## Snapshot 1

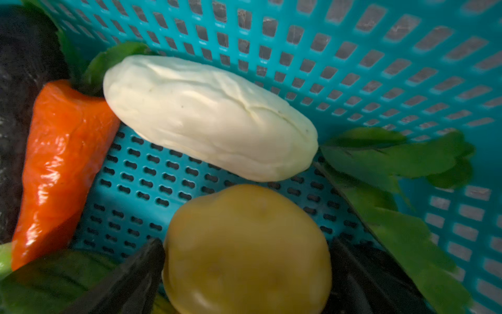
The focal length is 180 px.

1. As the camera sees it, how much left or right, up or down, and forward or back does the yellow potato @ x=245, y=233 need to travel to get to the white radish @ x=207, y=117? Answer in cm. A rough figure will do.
left: 2 cm, up: 5 cm, forward: 0 cm
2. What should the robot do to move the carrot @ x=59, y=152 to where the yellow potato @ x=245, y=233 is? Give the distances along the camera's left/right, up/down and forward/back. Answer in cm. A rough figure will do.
right: 10 cm, down: 4 cm, back: 2 cm
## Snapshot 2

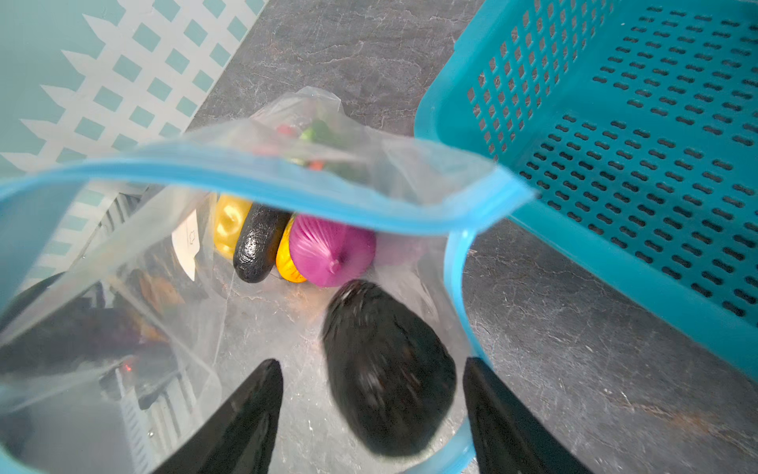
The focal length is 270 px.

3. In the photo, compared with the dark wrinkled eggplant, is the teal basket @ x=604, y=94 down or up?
up
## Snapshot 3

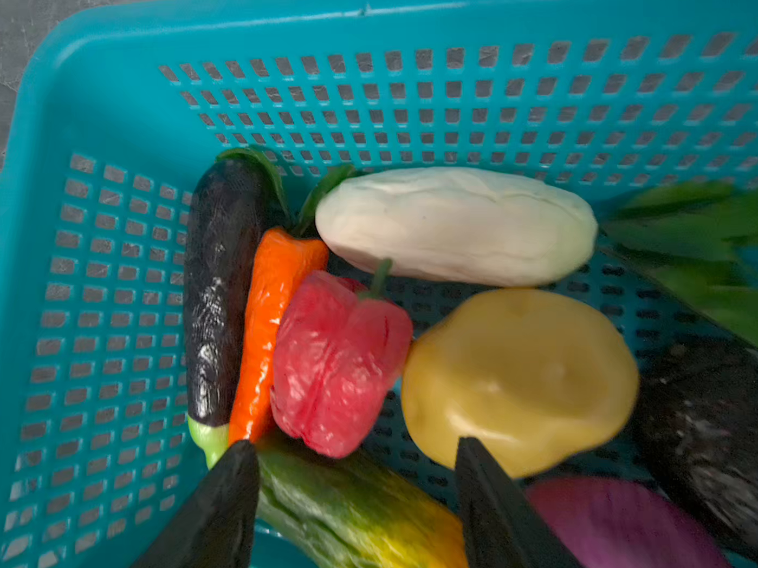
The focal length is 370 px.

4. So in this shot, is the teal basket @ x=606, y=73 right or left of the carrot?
right
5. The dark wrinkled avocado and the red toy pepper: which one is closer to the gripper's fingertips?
the red toy pepper
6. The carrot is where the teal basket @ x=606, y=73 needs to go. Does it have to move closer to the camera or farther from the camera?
farther
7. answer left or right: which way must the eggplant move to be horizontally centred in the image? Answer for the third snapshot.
right
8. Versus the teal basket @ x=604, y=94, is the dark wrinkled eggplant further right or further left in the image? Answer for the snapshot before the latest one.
left
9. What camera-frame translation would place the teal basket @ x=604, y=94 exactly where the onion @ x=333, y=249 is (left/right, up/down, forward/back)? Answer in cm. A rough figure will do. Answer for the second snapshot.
left: 21 cm, down: 11 cm, forward: 0 cm
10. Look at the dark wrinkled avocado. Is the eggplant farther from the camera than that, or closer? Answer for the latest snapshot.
farther
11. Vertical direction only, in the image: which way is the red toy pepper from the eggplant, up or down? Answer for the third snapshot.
down
